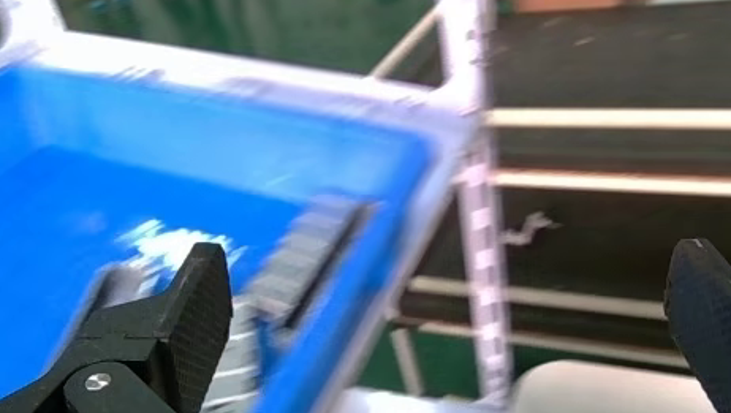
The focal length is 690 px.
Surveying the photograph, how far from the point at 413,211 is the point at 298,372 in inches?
5.60

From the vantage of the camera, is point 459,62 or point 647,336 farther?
point 647,336

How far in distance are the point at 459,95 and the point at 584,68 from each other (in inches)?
31.93

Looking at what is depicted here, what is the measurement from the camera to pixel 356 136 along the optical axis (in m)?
0.47

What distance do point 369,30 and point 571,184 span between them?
317.2 cm

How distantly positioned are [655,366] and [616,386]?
2.259 ft

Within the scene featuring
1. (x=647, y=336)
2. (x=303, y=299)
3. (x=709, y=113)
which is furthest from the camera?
(x=647, y=336)

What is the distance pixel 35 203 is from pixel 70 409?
46.6 centimetres

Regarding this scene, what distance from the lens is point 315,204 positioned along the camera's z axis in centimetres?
47.8

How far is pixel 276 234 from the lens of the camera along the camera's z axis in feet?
1.58

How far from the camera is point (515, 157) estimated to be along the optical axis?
1134mm

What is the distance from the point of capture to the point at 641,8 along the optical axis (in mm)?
1554

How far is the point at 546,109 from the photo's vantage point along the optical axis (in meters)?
1.09

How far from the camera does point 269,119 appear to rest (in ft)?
1.60

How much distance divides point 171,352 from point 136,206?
0.42 m

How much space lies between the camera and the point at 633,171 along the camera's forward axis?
105.3cm

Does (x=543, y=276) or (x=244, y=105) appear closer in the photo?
(x=244, y=105)

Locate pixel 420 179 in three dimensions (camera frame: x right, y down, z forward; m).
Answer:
(0.035, -0.017, 0.431)

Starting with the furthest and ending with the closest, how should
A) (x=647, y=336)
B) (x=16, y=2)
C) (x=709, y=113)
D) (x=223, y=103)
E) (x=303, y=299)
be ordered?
(x=647, y=336), (x=709, y=113), (x=16, y=2), (x=223, y=103), (x=303, y=299)

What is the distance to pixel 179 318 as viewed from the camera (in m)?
0.13

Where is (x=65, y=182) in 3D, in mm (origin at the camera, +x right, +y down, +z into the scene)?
(-230, -18, 544)

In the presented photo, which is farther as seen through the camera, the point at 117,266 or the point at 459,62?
the point at 459,62

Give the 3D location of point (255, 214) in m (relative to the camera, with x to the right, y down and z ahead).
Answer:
(-0.078, 0.006, 0.502)
